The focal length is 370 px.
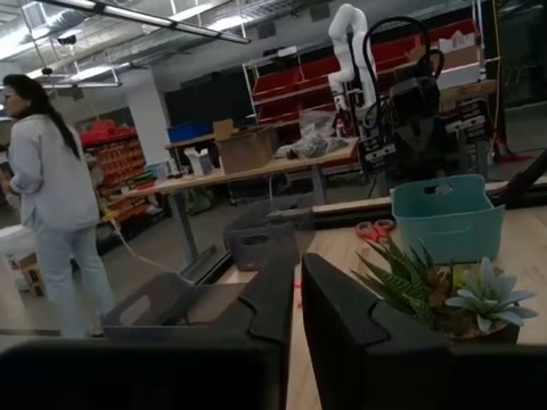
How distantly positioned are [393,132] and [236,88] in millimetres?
4578

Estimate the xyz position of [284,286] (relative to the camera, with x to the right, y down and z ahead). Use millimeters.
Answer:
(2, 18, 80)

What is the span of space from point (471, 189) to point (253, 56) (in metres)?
4.839

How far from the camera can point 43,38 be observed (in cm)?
451.7

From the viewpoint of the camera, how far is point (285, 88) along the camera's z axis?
15.106 feet

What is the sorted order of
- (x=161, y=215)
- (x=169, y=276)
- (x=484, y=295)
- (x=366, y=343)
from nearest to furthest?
(x=366, y=343)
(x=484, y=295)
(x=169, y=276)
(x=161, y=215)

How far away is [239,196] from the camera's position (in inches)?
171.84

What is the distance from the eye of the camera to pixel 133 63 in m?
5.127

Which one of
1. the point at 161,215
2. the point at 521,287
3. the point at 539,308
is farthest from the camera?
the point at 161,215

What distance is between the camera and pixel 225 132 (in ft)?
8.044

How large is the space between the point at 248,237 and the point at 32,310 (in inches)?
124.82

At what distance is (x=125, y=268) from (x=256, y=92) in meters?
2.650

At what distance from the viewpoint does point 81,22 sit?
4.512m

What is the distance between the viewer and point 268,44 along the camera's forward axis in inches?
194.78

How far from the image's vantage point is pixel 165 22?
13.883 feet

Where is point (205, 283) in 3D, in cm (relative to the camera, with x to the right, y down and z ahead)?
(-11.8, 13.5, 63.6)

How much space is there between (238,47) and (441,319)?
524.8 centimetres

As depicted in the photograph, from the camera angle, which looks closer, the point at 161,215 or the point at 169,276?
the point at 169,276

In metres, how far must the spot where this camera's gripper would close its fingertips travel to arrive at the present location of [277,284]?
0.030

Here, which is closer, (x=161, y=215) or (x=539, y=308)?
(x=539, y=308)

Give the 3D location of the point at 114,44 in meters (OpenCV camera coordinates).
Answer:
(-2.166, -2.180, 4.981)

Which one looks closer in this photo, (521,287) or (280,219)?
(521,287)

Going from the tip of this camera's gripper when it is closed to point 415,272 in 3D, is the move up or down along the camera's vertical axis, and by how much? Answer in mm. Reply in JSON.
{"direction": "down", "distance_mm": 39}

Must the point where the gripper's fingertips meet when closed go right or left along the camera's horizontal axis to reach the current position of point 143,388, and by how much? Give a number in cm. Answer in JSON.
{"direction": "left", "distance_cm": 2.1}

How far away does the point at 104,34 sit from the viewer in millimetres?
4920

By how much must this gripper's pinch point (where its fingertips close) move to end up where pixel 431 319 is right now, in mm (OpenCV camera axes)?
(120, 73, 190)

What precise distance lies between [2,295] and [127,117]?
2711 millimetres
